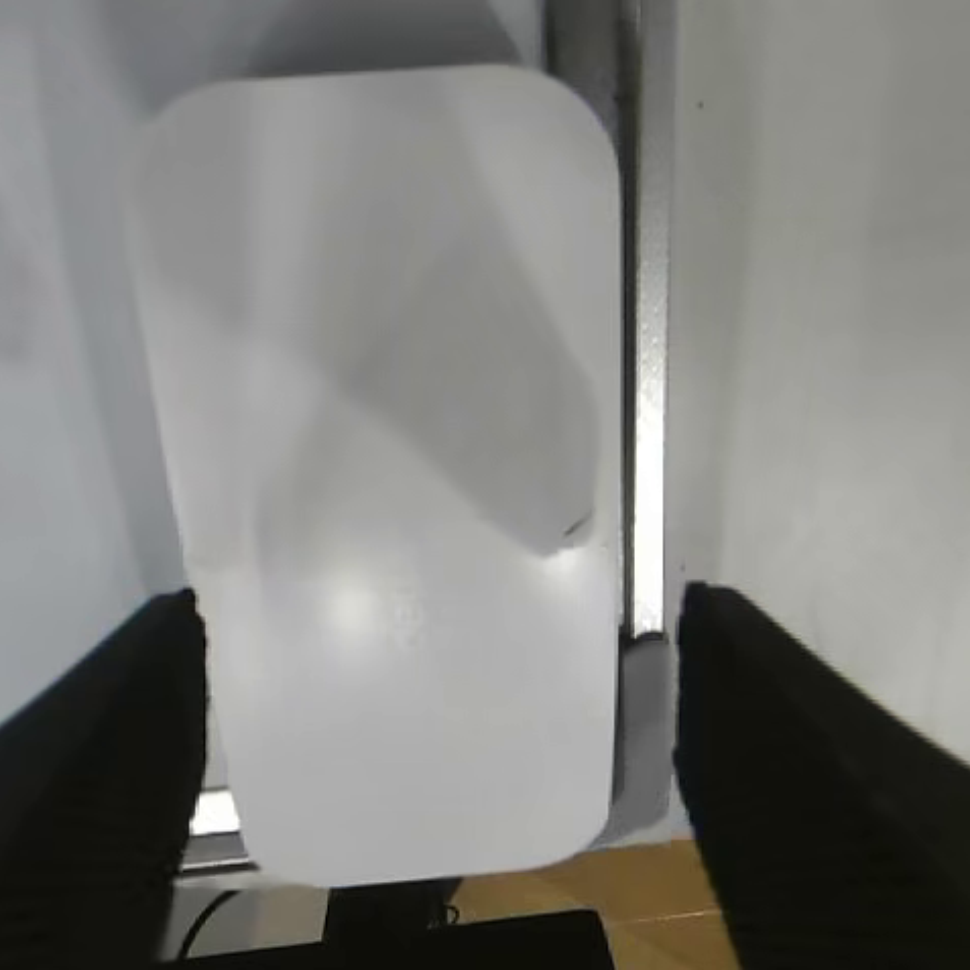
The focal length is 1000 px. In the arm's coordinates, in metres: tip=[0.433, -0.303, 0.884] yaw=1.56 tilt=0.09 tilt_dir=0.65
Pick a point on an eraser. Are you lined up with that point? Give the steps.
Eraser: pixel (385, 462)
Going straight down, the gripper lands at: (426, 550)
Offset right in the picture ≈ -0.005 m
Offset up in the picture ≈ 0.014 m
Picture right, in the arm's axes = (cos(yaw), sin(yaw)) = (cos(1.56), sin(1.56)) = (0.011, 1.000)
Picture up, in the arm's axes = (-sin(yaw), cos(yaw)) = (-1.000, 0.011)
Move = offset right * picture right + offset up * picture up = -0.005 * (0.011, 1.000) + 0.014 * (-1.000, 0.011) = (-0.014, -0.005) m
Goal = tip + move = (0.433, -0.303) + (-0.014, -0.005) = (0.419, -0.308) m
Length of the move = sqrt((-0.014)^2 + (-0.005)^2) = 0.015 m
Lined up (within 0.02 m)? 0.015 < 0.02, so yes
